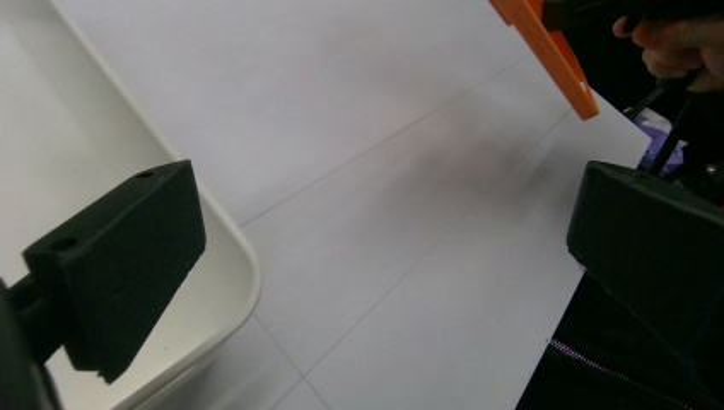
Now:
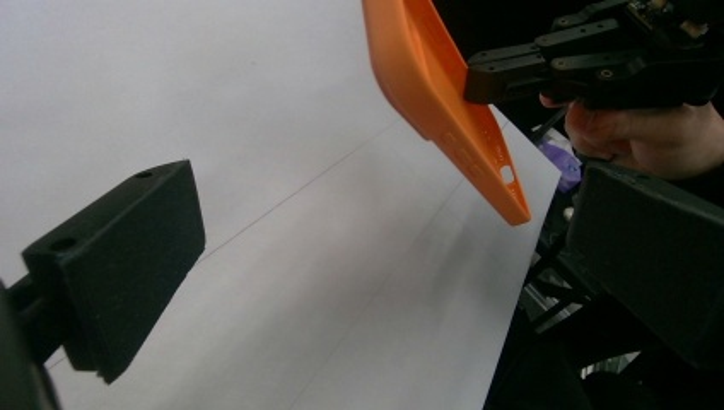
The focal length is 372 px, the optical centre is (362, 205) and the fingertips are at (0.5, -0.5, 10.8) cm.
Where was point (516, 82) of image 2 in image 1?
[583, 7]
